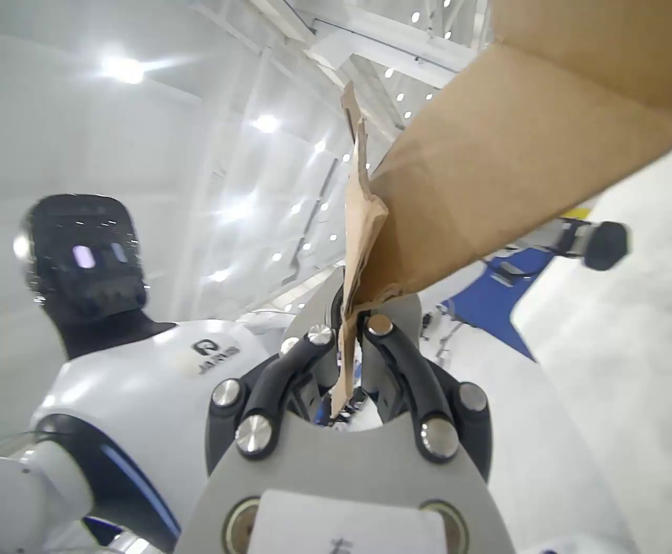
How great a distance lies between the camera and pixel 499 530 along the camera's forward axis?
43mm

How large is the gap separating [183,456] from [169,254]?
4278 millimetres

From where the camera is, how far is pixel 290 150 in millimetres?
4742

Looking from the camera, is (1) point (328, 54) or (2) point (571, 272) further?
(1) point (328, 54)

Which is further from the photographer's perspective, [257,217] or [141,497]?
[257,217]

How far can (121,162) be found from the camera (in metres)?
2.733

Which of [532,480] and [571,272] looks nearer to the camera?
[571,272]

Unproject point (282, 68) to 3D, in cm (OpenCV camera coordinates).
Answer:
(-103.5, -312.0, 385.4)

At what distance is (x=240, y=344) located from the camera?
394mm

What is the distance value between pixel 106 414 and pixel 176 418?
0.074 m

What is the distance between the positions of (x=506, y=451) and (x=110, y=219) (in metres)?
1.866

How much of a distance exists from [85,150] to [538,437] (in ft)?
14.680

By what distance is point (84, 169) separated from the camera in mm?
2481

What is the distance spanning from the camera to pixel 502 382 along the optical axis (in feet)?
5.543

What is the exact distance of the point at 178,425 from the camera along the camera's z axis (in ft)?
0.898

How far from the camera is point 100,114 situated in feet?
7.854

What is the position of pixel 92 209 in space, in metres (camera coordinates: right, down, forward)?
(-0.422, -0.091, 0.378)
